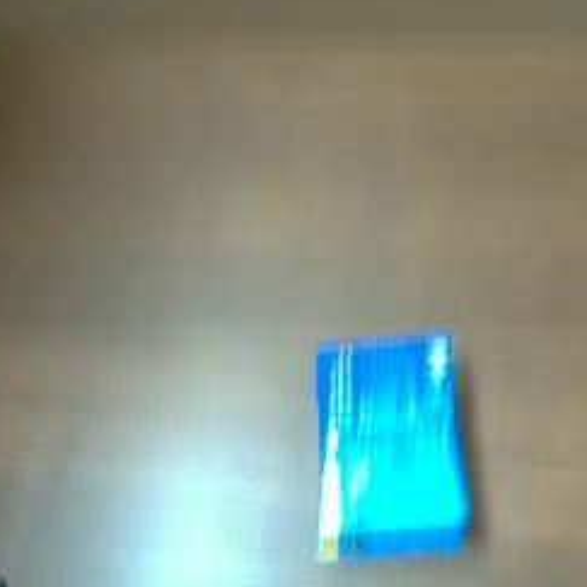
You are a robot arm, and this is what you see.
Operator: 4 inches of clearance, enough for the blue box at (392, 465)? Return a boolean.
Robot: true
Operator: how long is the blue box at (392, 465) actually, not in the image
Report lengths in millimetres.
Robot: approx. 126 millimetres
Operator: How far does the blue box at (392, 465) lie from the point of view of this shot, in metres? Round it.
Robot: approx. 0.43 metres
